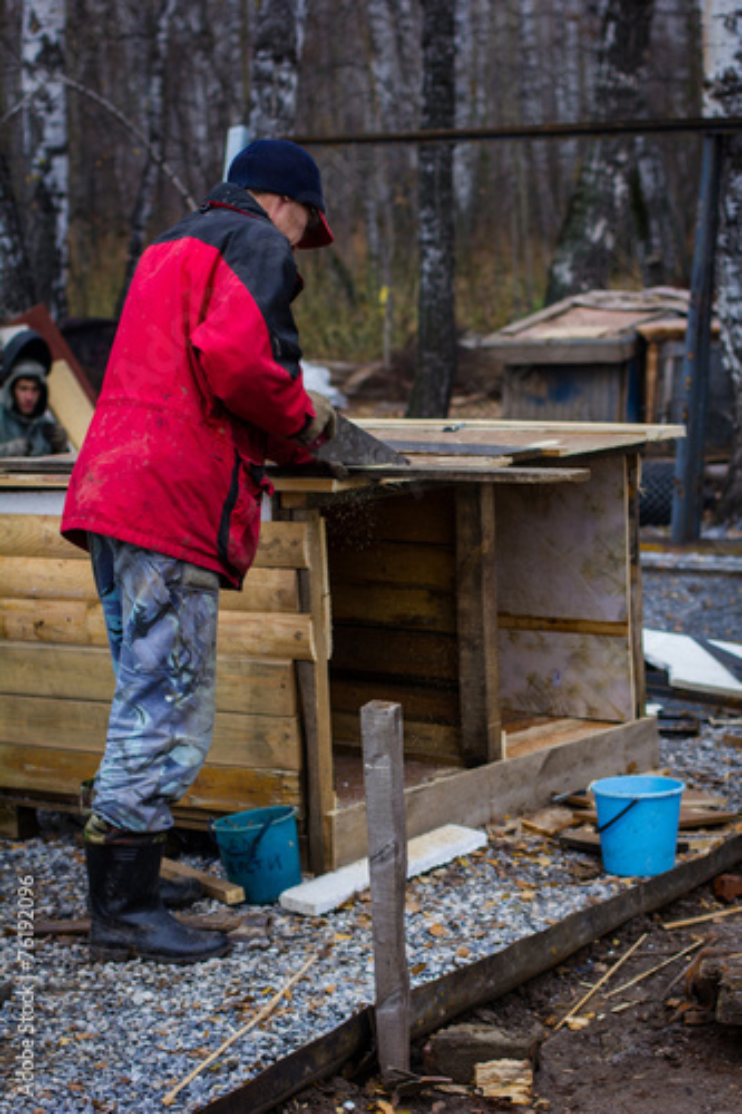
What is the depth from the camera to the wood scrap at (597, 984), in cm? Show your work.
Edge pixels: (647, 934), (554, 1030)
Real size parallel to the image plane ~ 38.0 cm
Size in pixels = sqrt((647 - 554)**2 + (1030 - 934)**2) = 134 px
Focal length ~ 1280 px
Distance from the camera = focal length * real size / size in pixels = 1280 * 38.0 / 134 = 363.0 cm
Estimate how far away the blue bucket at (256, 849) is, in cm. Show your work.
Edge pixels: (256, 808), (256, 905)
Real size parallel to the image plane ~ 30.5 cm
Size in pixels = 905 - 808 = 97 px
Distance from the camera = focal length * real size / size in pixels = 1280 * 30.5 / 97 = 402.5 cm
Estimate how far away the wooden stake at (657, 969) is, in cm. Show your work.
Edge pixels: (603, 999), (702, 941)
Real size parallel to the image plane ~ 33.0 cm
Size in pixels = sqrt((702 - 603)**2 + (999 - 941)**2) = 115 px
Distance from the camera = focal length * real size / size in pixels = 1280 * 33.0 / 115 = 367.3 cm
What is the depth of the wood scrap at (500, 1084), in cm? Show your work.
Edge pixels: (474, 1081), (532, 1081)
Real size parallel to the image plane ~ 13.7 cm
Size in pixels = 532 - 474 = 58 px
Distance from the camera = focal length * real size / size in pixels = 1280 * 13.7 / 58 = 302.3 cm
